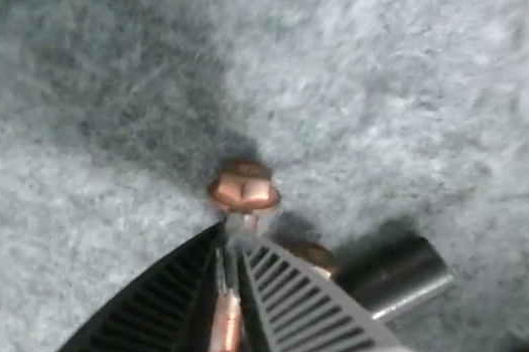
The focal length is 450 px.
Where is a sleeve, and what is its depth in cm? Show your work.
Pixel: (397, 275)
Edges: (378, 248), (410, 308)
Size in pixels = √((410 − 378)² + (308 − 248)²) = 68 px
Real size ≈ 2.0 cm
Distance from the camera = focal length × real size / size in pixels = 450 × 2.0 / 68 = 13.2 cm
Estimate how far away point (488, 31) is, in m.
0.126
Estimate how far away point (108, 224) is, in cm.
13.4
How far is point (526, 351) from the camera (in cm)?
15.8
